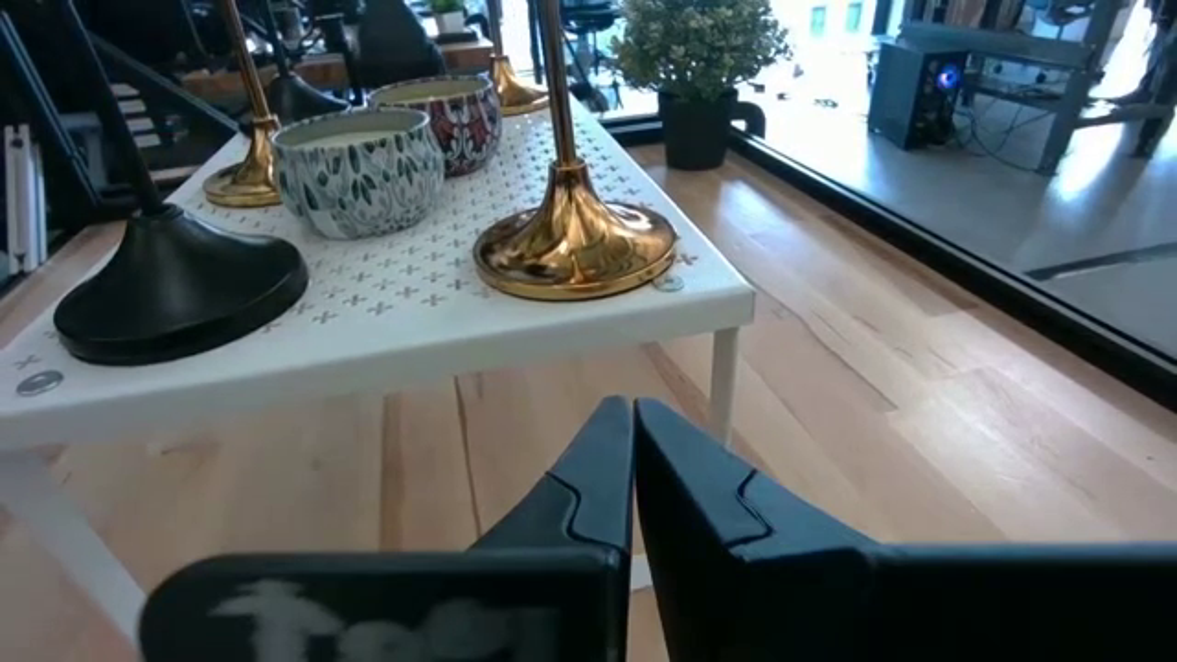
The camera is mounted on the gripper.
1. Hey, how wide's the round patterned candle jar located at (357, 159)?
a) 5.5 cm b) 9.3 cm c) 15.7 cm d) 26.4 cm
a
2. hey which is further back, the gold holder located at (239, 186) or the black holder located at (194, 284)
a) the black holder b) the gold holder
b
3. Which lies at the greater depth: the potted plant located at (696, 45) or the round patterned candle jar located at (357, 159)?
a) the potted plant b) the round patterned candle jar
a
